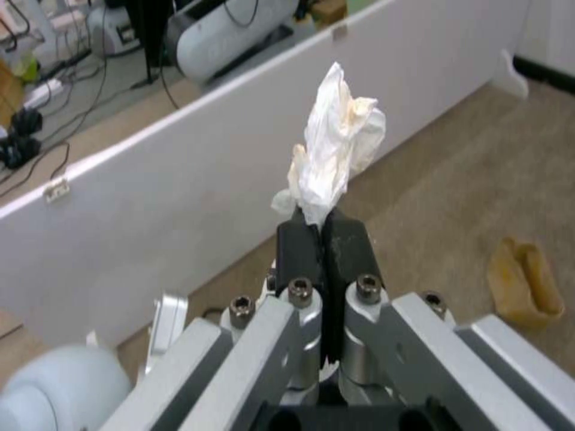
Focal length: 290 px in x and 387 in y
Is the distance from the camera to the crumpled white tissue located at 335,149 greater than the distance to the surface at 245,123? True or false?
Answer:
false
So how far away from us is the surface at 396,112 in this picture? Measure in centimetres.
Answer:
about 97.2 centimetres
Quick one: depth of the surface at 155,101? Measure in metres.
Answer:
about 1.635 metres
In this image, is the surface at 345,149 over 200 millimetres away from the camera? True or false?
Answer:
false
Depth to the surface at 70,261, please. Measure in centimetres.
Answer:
about 64.9 centimetres
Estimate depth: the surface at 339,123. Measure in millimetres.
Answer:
about 127 millimetres
